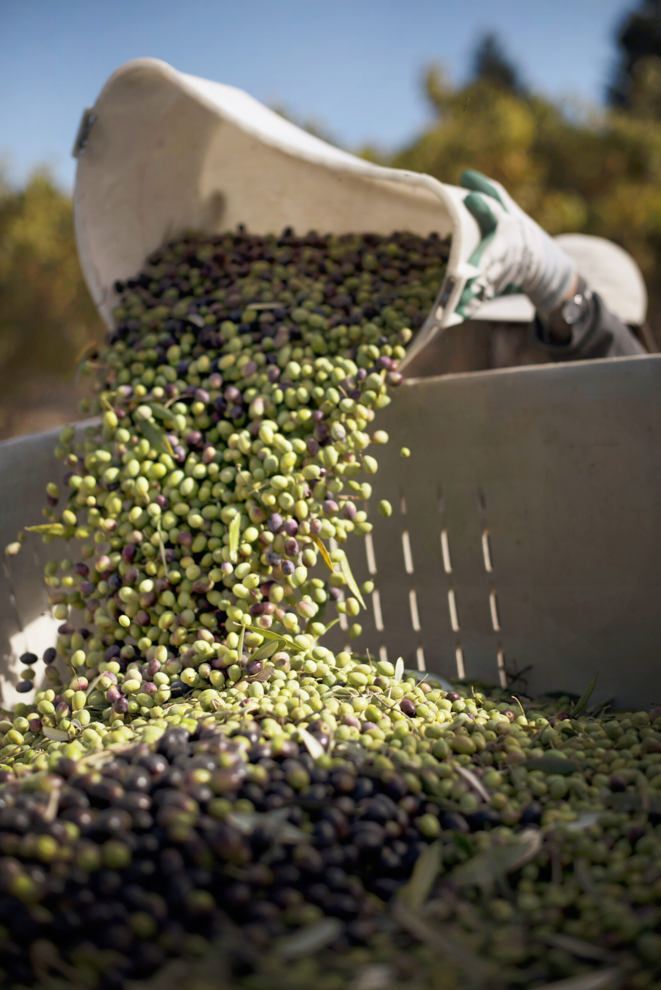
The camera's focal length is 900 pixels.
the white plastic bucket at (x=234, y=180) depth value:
93.0 cm
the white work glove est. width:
10.8 cm
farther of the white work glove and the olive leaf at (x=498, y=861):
the white work glove
